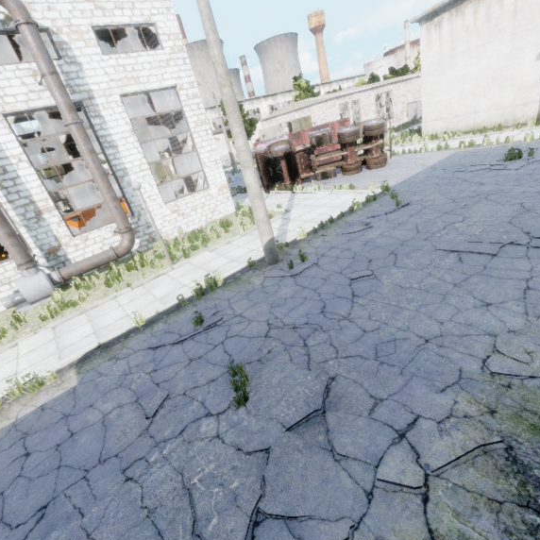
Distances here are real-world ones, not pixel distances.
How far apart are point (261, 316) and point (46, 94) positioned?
13.1 metres

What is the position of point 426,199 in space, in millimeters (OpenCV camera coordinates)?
(6204, -2779, 12000)

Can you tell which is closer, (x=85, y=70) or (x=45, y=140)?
(x=85, y=70)

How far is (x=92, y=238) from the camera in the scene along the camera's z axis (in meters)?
14.4

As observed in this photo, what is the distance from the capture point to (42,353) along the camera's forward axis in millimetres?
8614

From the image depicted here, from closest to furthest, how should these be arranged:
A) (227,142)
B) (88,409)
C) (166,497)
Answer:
(166,497)
(88,409)
(227,142)

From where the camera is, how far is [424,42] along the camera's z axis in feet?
72.9

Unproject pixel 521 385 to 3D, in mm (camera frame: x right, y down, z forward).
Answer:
(3541, 1629, 4154)

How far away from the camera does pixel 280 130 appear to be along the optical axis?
128ft

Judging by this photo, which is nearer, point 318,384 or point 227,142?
point 318,384

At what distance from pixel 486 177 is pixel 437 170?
10.3 feet

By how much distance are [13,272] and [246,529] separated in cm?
1453

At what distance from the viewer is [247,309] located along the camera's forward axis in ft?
26.0

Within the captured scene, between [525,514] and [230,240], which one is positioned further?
[230,240]

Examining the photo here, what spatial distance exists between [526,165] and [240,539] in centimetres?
1623

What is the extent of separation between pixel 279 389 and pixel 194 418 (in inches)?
61.1

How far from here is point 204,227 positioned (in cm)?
1671

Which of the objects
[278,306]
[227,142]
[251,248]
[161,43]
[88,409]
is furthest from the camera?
[227,142]

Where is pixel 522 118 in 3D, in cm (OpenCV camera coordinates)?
(1649, -987, 1983)

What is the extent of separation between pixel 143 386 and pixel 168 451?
6.22 ft

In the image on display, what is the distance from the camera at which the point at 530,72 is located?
1869 centimetres

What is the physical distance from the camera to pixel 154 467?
4.47 meters

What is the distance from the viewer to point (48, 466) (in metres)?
4.98
